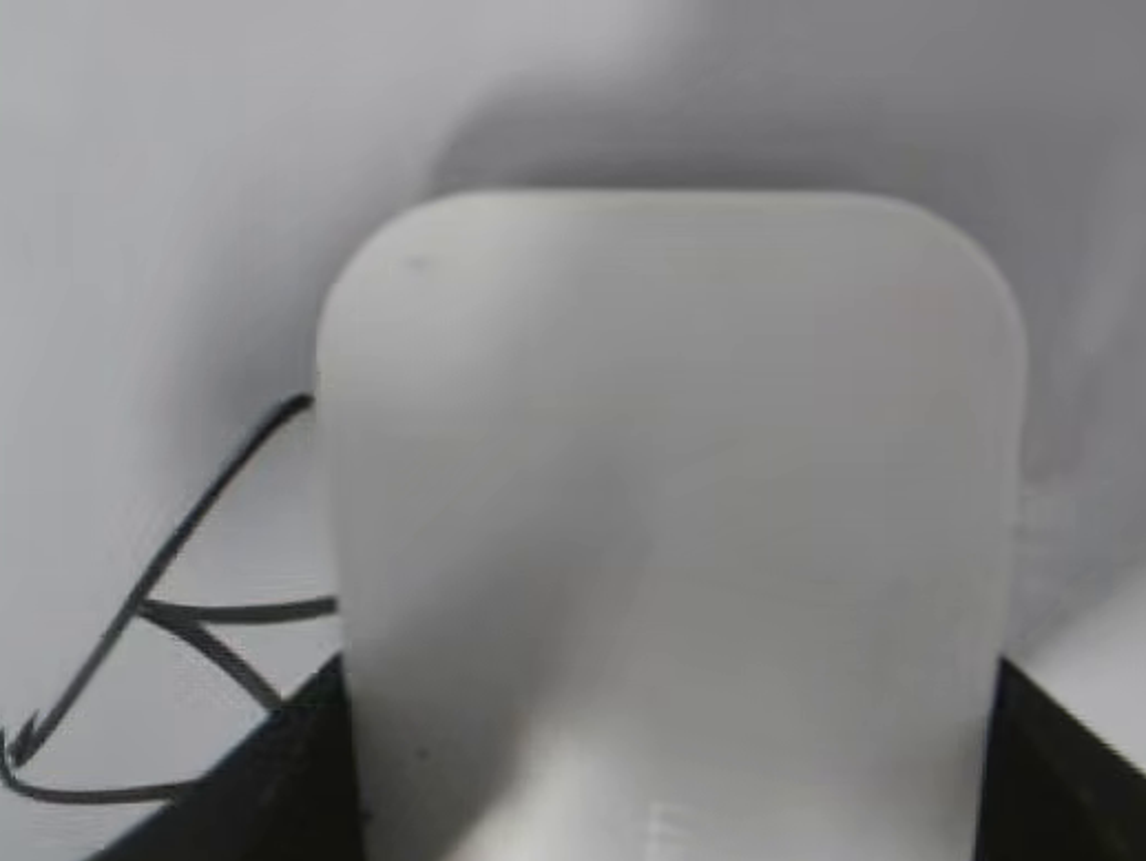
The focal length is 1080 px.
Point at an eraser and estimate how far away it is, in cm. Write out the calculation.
Position in the image: (671, 578)
Endpoints: (344, 626), (1003, 626)
Apparent size = 1003 - 344 = 659 px
Physical size: about 6.2 cm
Distance from the camera = focal length * physical size / apparent size = 1080 * 6.2 / 659 = 10.2 cm
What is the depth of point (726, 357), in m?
0.095
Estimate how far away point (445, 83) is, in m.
0.121
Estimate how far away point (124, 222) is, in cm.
12.7
